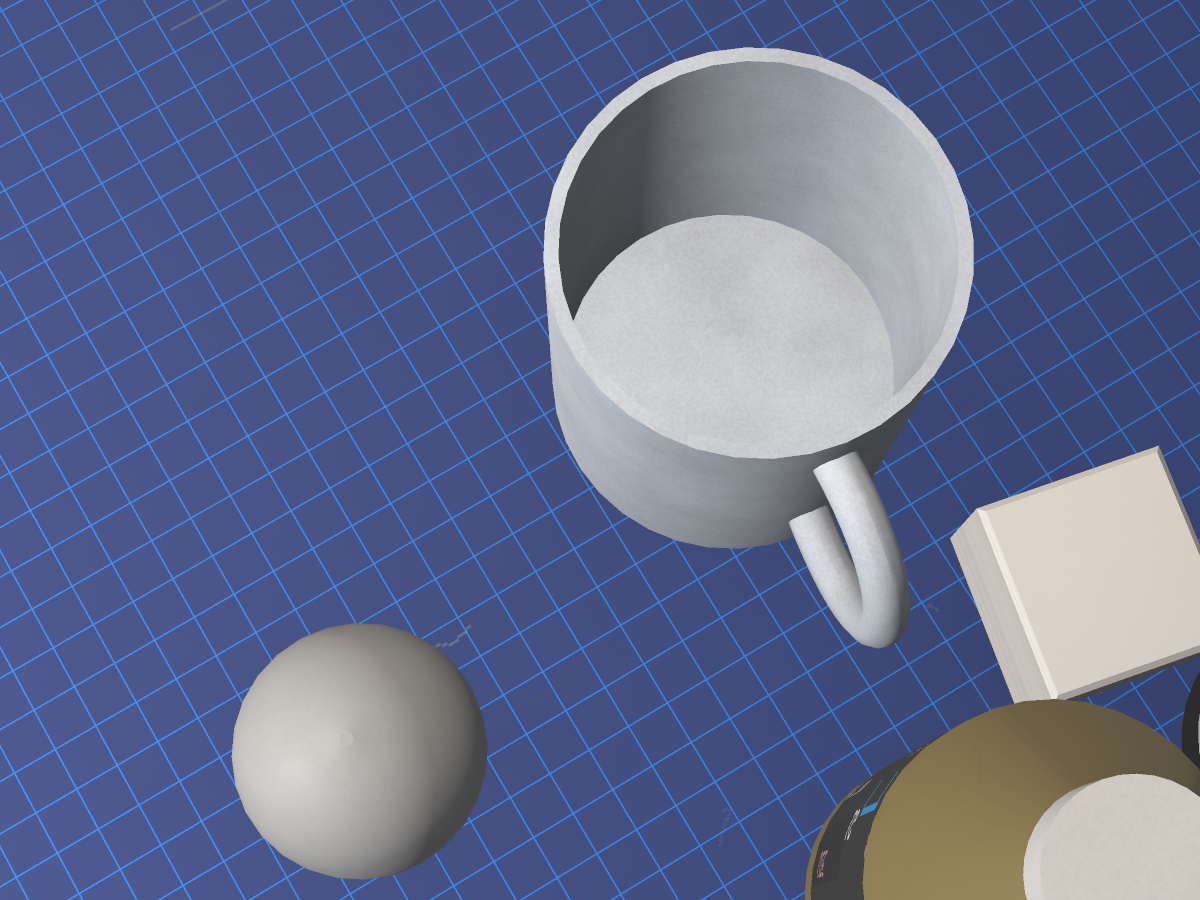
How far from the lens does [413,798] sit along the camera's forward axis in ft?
1.51

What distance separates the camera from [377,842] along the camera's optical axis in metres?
0.46

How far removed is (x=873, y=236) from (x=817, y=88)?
61 mm

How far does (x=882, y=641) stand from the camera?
0.46m

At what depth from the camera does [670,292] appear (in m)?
0.53

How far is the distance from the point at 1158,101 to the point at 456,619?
22.0 centimetres

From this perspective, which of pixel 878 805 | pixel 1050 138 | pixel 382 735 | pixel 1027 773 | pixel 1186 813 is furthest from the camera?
pixel 1050 138

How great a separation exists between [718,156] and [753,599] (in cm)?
10.7

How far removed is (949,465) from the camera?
0.53 metres

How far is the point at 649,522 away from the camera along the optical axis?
20.31 inches

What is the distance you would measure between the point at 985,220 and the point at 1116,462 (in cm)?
8.3

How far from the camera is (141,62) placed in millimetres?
551

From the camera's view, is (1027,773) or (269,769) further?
(269,769)

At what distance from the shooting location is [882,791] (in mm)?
410

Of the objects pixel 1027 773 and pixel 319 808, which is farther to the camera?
pixel 319 808

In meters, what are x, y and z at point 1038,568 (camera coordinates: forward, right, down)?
(0.482, 0.098, 0.026)

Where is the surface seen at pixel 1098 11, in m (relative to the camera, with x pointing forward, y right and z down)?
(0.554, 0.128, -0.112)

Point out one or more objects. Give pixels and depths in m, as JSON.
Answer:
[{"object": "ball", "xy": [359, 751], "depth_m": 0.456}, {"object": "block", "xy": [1086, 579], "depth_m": 0.481}]
